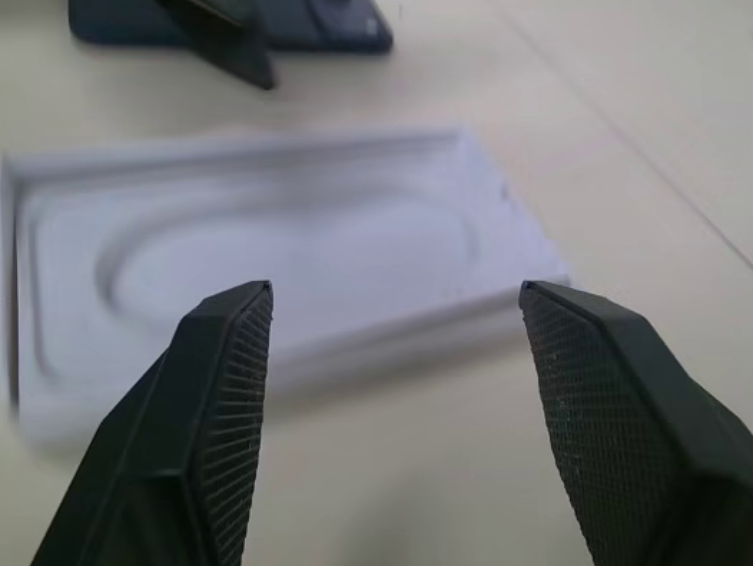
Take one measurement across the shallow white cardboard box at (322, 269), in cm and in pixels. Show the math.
Actual size ≈ 19.9 cm
Edge pixels: (0, 306), (550, 243)
Size in the image = √((550 − 0)² + (306 − 243)²) = 554 px
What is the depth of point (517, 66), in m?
0.331
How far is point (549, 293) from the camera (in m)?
0.092
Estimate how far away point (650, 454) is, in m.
0.061
